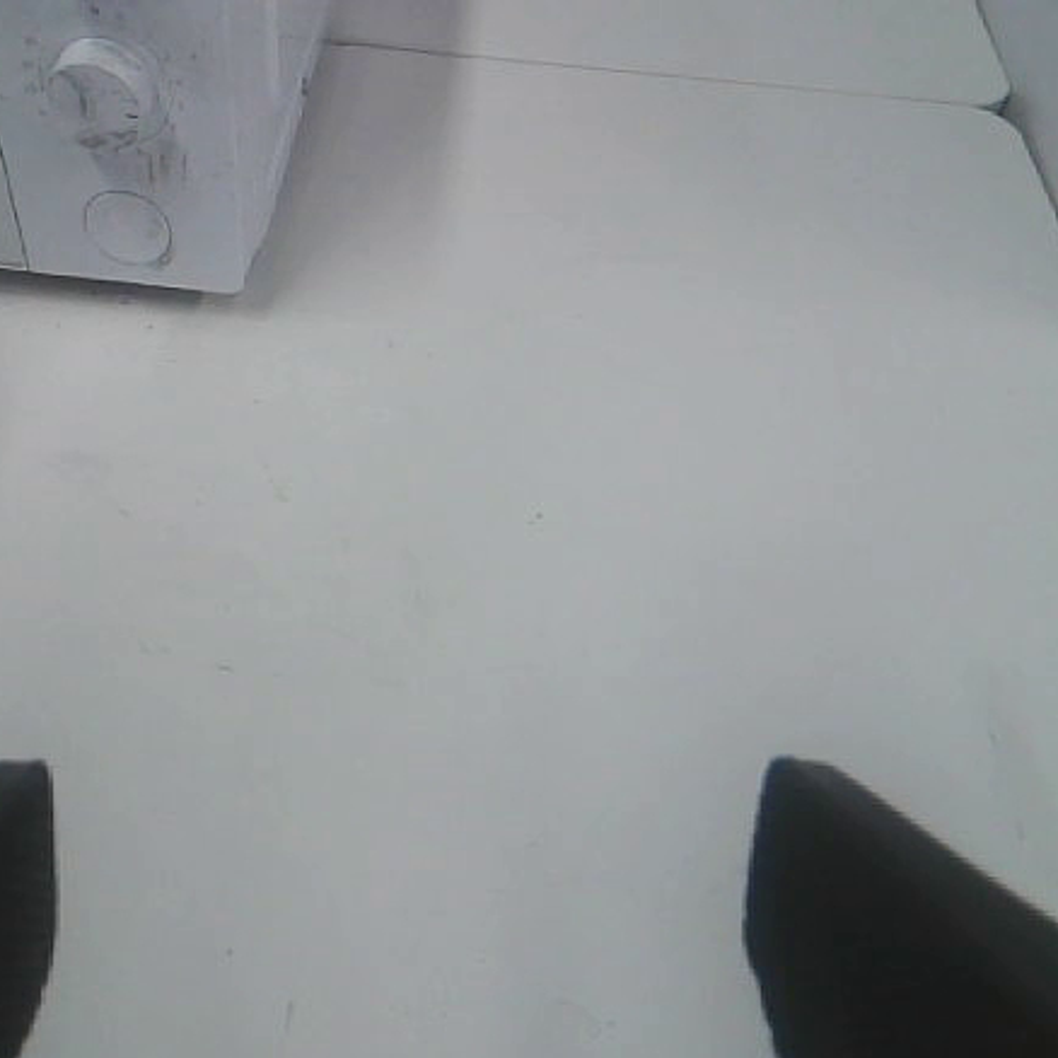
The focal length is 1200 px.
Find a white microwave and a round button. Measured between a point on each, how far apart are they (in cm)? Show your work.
White microwave: pixel (88, 138), depth ≈ 44.5 cm
Round button: pixel (126, 223), depth ≈ 49.3 cm
Difference across the image ≈ 1.9 cm
Depth difference = 49.3 - 44.5 = 4.8 cm
Total distance = √(difference across the image² + depth difference²) = √(1.9² + 4.8²) = 5.2 cm
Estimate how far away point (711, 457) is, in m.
0.49
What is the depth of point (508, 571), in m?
0.45
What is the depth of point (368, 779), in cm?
39.1
